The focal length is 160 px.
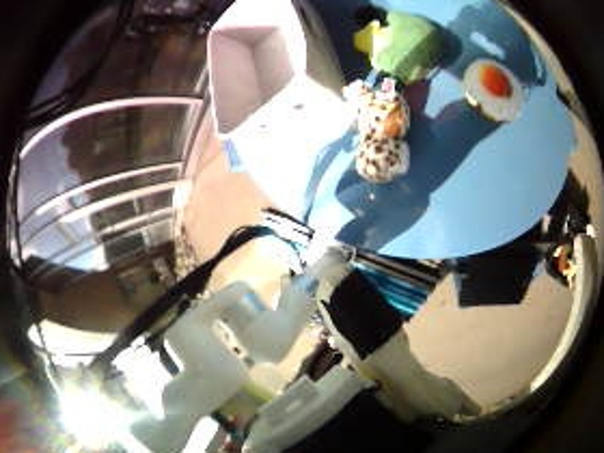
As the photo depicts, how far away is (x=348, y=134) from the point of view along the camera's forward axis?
29.6 centimetres

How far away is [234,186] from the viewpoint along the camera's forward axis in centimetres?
180.6

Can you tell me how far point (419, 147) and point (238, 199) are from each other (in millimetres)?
1870

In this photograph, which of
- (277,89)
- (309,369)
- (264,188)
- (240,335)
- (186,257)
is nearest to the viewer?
(240,335)

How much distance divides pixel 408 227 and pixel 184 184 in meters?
3.207

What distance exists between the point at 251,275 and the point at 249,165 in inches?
79.99

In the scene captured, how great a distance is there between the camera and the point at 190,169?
2.218 m

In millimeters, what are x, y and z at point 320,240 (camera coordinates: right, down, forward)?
(53, 41, 472)

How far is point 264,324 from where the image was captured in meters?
0.273

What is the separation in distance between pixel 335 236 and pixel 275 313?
0.738 ft

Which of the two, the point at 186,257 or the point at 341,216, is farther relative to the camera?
the point at 186,257

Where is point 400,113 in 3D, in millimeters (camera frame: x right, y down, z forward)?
(135, -156, 173)

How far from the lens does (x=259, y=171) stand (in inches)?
18.45

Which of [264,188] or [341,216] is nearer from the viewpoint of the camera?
[341,216]

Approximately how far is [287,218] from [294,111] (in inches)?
13.05

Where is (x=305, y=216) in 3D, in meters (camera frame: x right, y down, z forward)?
(0.009, -0.025, 0.431)

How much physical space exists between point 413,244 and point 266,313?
324mm

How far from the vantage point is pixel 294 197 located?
1.409 ft

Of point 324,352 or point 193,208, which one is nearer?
point 324,352

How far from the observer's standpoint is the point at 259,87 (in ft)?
1.139

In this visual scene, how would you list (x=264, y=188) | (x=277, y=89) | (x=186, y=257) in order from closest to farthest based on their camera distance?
(x=277, y=89)
(x=264, y=188)
(x=186, y=257)

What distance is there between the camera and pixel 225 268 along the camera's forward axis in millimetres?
2709

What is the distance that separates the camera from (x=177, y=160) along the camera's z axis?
1964mm
